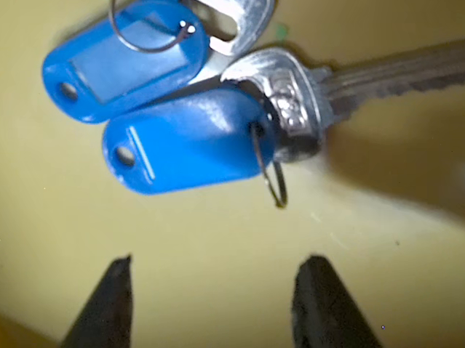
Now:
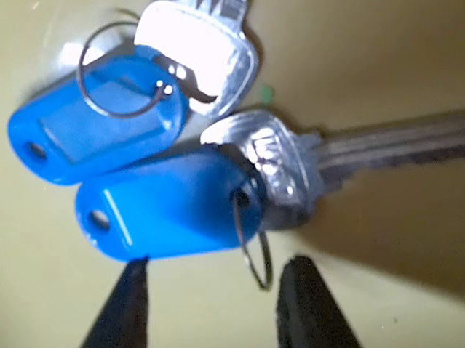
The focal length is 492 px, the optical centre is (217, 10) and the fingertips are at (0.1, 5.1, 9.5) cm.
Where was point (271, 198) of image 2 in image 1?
[285, 130]
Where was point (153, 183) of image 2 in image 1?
[176, 119]
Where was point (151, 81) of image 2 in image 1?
[176, 20]
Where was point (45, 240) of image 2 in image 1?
[72, 177]
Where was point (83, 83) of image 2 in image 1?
[114, 21]
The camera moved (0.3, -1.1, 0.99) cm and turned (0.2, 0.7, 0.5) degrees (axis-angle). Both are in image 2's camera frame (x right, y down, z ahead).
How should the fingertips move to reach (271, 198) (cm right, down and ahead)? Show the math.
In image 1: (285, 130)
Lens distortion: small
Without the rotation = (285, 130) rotated by (-0.2, -0.7, -0.5) degrees = (280, 131)
Parallax in y = 131 - 198 = -67 px
Pixels from centre = 131 - 10 = 121 px
Depth = (focal length * move down - pixels from centre * move ahead) / parallax = (492 * (-1.1) - 121 * 0.99) / (-67) = (-541.2 - 119.79) / (-67) = -660.99 / (-67) = 9.9 cm
Right of the camera ≈ 1.1 cm
Down from the camera ≈ 3.5 cm
Offset = (right, down, depth) - fingertips = (1.1, 3.5, 9.9) - (0.1, 5.1, 9.5) = (1.0, -1.6, 0.4) cm
Would the fingertips close on that exact spot? maybe
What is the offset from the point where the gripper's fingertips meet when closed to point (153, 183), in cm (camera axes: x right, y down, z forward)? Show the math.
In image 1: (176, 119)
Lens distortion: small
Without the rotation = (176, 119) rotated by (-0.2, -0.7, -0.5) degrees = (171, 121)
Parallax in y = 121 - 183 = -62 px
Pixels from centre = 121 - 10 = 111 px
Depth = (focal length * move down - pixels from centre * move ahead) / parallax = (492 * (-1.1) - 111 * 0.99) / (-62) = (-541.2 - 109.89) / (-62) = -651.09 / (-62) = 10.5 cm
Right of the camera ≈ -1.4 cm
Down from the camera ≈ 3.5 cm
Offset = (right, down, depth) - fingertips = (-1.4, 3.5, 10.5) - (0.1, 5.1, 9.5) = (-1.5, -1.6, 1.0) cm
Would the fingertips close on that exact spot? no
